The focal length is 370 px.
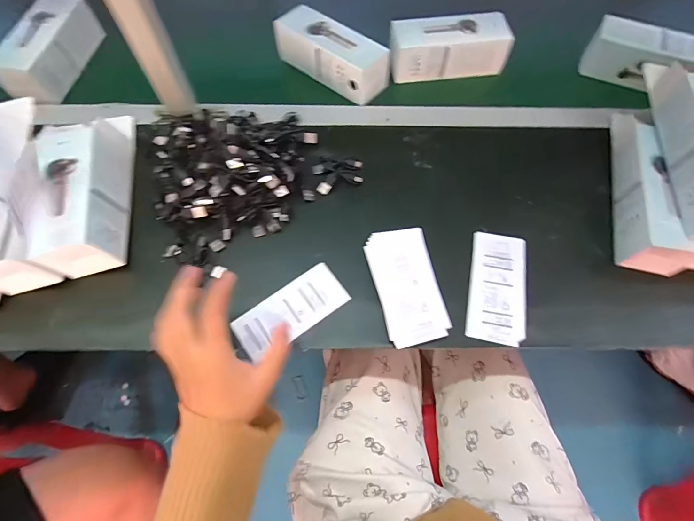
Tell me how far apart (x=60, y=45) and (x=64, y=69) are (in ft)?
0.104

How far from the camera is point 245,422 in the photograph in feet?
1.079

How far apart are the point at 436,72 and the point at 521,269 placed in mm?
323

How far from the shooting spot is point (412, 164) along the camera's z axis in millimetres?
491

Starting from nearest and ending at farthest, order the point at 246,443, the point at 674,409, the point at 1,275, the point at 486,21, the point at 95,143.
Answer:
the point at 246,443
the point at 1,275
the point at 95,143
the point at 486,21
the point at 674,409

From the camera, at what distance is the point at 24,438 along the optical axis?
84.5 cm

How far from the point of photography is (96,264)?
401 mm

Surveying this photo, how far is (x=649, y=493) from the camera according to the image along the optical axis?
0.911 meters

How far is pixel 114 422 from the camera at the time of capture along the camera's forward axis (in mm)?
1071

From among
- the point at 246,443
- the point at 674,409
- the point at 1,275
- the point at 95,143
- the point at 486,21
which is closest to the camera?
the point at 246,443

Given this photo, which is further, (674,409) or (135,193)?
(674,409)

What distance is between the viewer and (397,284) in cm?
40.4

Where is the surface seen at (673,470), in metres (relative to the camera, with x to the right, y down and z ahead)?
(0.868, 0.557, 0.958)

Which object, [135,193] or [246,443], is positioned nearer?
[246,443]

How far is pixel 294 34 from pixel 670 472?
52.63 inches

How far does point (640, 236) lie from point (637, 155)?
9.7 cm

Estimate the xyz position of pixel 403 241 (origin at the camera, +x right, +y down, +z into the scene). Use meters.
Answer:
(0.066, -0.022, 0.423)

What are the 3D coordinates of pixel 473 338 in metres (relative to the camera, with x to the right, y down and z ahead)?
(0.135, 0.082, 0.388)

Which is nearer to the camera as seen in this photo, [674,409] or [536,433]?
[536,433]

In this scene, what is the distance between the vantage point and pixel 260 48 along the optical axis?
65.6 cm

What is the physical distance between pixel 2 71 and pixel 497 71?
0.693 m

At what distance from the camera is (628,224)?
408 millimetres

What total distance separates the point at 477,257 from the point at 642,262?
180 millimetres
